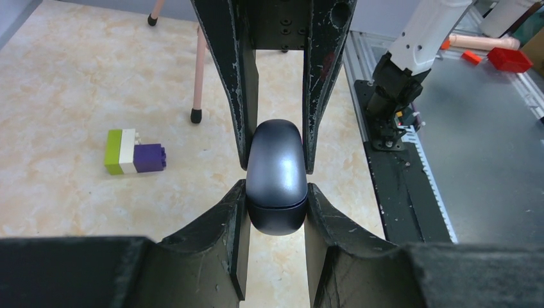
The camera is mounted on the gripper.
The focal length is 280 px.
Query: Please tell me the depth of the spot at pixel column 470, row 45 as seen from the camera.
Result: 0.833 metres
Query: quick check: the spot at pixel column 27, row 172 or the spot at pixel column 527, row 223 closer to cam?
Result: the spot at pixel column 27, row 172
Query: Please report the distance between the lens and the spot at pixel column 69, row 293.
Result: 0.031 metres
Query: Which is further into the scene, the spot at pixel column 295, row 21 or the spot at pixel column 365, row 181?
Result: the spot at pixel column 365, row 181
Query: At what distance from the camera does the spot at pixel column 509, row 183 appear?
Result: 0.565 metres
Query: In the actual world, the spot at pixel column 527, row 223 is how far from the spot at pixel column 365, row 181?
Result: 0.321 metres
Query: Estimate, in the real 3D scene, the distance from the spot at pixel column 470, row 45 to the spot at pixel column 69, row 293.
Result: 1.066 metres
